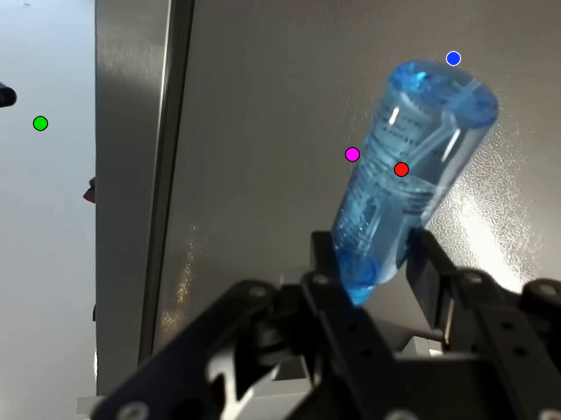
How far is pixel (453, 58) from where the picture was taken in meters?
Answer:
about 0.377 metres
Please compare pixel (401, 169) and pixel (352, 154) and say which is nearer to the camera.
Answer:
pixel (401, 169)
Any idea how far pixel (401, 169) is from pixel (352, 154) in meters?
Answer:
about 0.311 metres
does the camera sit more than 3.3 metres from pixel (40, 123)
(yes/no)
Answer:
no
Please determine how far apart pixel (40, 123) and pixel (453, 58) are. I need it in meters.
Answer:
about 2.747 metres
